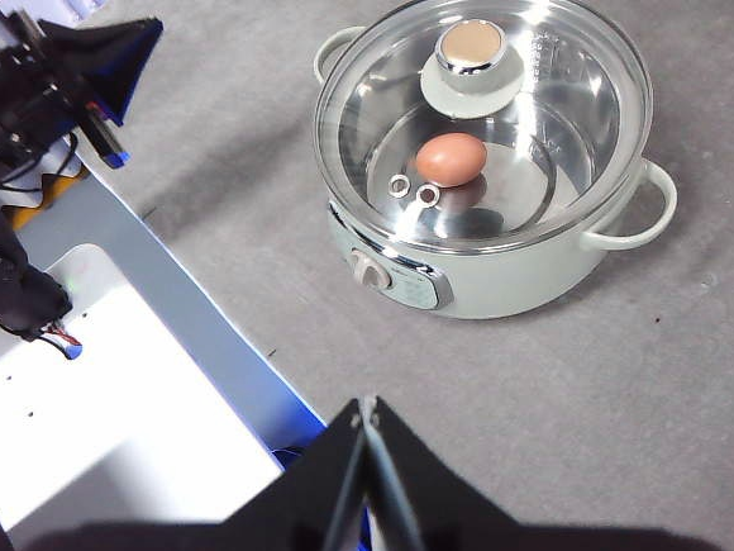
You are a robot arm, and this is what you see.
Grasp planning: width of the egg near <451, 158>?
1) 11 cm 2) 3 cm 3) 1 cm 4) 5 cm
4)
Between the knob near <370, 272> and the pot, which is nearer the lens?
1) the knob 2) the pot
2)
